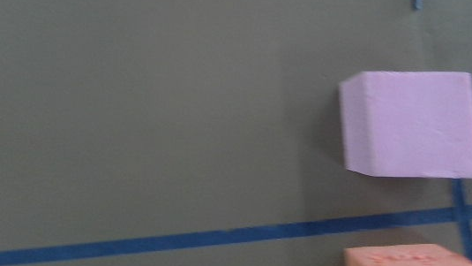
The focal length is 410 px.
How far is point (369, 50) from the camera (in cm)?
31.1
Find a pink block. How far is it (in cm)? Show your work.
Position in the image: (410, 123)
Endpoints: (412, 72), (412, 177)
Apparent size = 177 - 72 = 105 px
True size ≈ 6.3 cm
Depth = focal length * true size / apparent size = 410 * 6.3 / 105 = 24.6 cm
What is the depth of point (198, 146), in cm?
30.1
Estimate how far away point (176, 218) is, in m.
0.293
